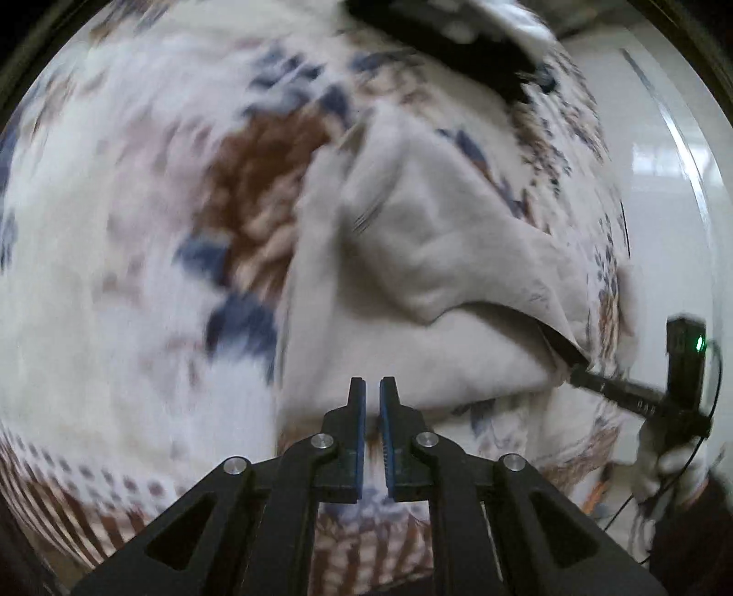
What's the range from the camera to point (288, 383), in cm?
approximately 14.6 cm

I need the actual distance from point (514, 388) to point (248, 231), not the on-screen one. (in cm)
approximately 22.7 cm

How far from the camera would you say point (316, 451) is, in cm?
approximately 7.1 cm

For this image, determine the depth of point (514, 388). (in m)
approximately 0.200 m

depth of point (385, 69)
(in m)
approximately 0.211 m

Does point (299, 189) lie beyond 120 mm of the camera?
yes

